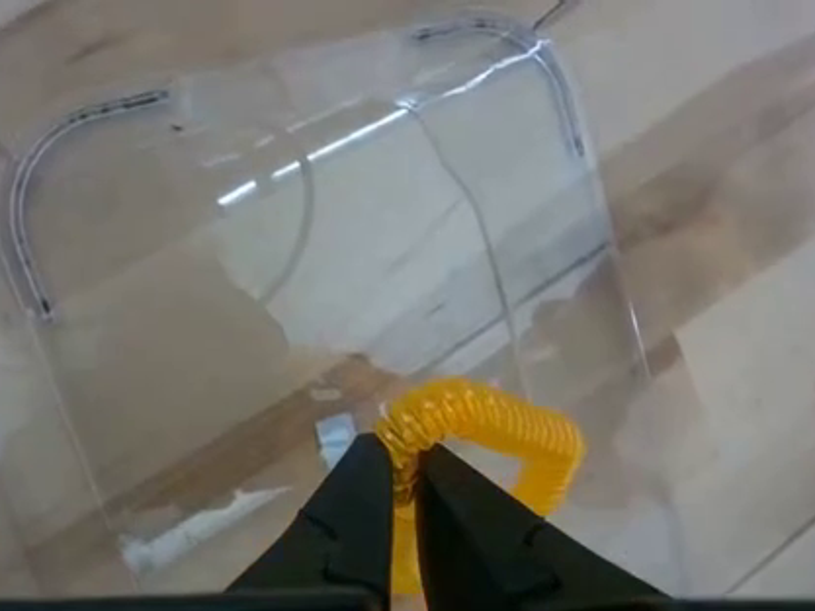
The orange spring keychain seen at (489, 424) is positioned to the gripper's right.
